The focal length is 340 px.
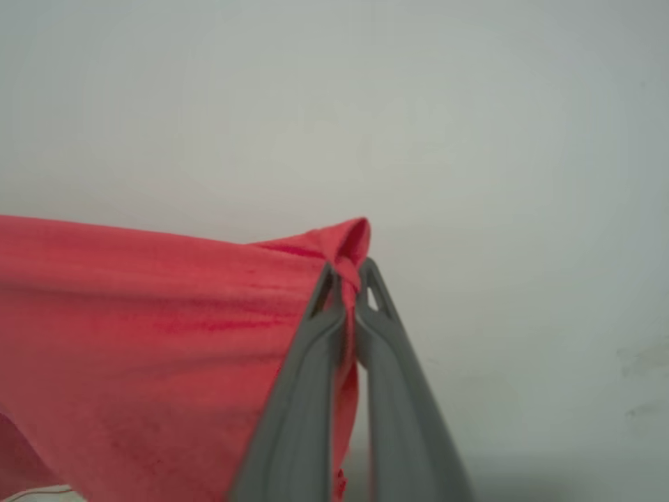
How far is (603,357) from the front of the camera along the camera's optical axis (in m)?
0.356

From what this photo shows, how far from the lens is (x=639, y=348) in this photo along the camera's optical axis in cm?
34.6

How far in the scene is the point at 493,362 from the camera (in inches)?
14.74

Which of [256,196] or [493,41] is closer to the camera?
[493,41]

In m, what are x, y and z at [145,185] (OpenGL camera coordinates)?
(-0.178, 0.062, -0.322)

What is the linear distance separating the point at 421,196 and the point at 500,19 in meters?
0.145

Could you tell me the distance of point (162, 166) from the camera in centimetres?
31.3

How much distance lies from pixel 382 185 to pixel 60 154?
301mm

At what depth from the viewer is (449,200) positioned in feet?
0.985

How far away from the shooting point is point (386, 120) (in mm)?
279

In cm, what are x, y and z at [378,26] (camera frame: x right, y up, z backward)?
(3.3, 17.1, -25.2)

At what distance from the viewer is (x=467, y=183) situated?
292 millimetres

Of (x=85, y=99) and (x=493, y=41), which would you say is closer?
(x=493, y=41)

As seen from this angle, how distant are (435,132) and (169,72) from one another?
0.738 feet

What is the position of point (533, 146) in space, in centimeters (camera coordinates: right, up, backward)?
(16.7, 8.8, -27.4)

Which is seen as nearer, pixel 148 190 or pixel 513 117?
pixel 513 117

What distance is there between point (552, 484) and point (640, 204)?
0.419 m

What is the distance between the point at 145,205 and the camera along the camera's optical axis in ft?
1.082

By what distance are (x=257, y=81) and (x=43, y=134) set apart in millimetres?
211

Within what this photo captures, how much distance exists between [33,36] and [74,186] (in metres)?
0.129

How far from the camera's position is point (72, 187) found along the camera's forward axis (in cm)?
33.0
